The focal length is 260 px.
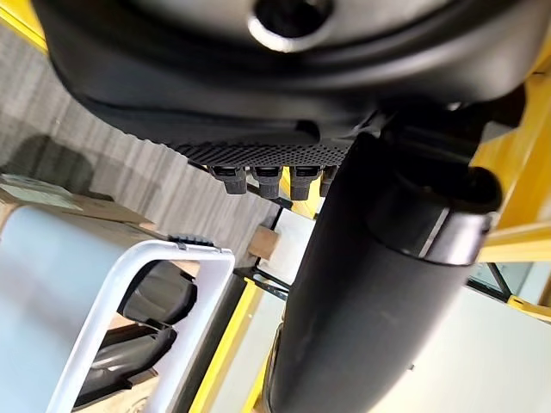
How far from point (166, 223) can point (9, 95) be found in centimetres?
60.5

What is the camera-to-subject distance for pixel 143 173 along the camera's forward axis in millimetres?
875

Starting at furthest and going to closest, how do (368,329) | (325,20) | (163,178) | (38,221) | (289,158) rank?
(163,178)
(38,221)
(289,158)
(368,329)
(325,20)

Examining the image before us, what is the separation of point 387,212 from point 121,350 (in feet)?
2.108

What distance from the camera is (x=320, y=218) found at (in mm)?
66

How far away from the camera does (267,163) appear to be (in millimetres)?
98

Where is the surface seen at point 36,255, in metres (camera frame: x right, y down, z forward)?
(-0.426, 0.061, 0.442)

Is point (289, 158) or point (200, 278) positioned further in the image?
point (200, 278)

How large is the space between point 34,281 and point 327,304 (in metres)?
0.573

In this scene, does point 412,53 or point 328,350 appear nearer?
point 412,53

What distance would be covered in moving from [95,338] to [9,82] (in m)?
0.556

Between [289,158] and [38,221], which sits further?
[38,221]

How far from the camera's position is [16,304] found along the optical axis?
17.15 inches

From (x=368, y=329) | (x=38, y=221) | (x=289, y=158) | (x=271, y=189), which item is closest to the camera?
(x=368, y=329)

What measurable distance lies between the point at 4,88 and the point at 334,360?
2.628ft

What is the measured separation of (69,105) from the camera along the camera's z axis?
2.065 ft

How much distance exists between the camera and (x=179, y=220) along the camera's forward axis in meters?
1.122

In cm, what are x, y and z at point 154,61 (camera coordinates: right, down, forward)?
(-2.2, -2.7, 4.4)

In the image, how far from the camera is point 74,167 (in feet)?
2.275

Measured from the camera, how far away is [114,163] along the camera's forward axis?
0.778 meters

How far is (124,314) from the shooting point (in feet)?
1.561

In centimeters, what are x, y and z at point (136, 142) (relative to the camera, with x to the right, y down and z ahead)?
(-47.2, -24.1, 81.4)
